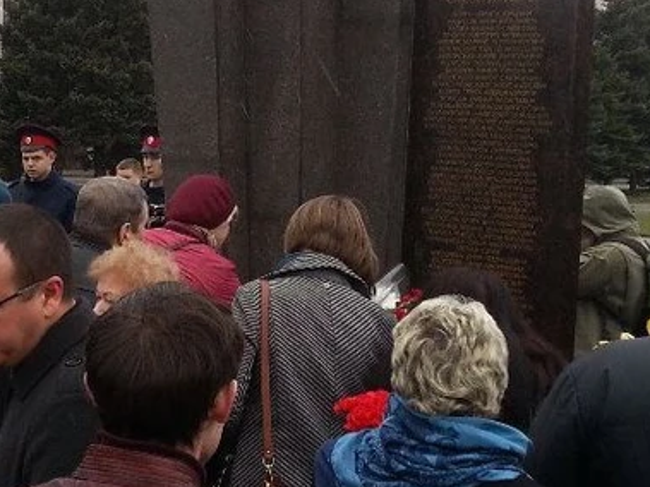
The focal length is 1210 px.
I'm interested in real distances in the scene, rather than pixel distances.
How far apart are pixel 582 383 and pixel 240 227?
454cm

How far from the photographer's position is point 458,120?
678 cm

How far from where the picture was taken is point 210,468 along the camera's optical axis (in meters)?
3.52

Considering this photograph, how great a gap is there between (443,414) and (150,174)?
845cm

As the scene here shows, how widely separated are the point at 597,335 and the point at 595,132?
3220 centimetres

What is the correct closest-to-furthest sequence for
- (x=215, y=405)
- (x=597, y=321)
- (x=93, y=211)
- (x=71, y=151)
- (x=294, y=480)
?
(x=215, y=405) → (x=294, y=480) → (x=93, y=211) → (x=597, y=321) → (x=71, y=151)

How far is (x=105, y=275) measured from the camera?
3470 mm

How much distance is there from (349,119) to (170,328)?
17.1 feet

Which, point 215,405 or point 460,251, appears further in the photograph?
point 460,251

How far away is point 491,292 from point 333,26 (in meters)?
3.55

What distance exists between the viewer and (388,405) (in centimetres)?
270

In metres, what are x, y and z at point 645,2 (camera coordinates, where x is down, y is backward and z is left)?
(-7.94, -41.11, -10.39)

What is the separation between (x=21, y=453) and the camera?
2.68 m

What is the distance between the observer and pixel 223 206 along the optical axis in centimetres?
482

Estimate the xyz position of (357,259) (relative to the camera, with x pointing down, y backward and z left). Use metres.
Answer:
(0.05, -3.84, -0.10)

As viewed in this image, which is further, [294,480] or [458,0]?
[458,0]

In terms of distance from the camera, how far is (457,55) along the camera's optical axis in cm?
672

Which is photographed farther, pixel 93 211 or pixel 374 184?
pixel 374 184

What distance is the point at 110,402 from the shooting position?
1.94 meters

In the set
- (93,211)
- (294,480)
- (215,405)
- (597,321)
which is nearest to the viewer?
(215,405)

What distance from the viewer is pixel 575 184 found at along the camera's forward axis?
251 inches

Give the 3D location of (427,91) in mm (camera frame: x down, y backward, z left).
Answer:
(-849, -6858, -566)

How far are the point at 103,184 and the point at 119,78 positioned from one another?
1168 inches
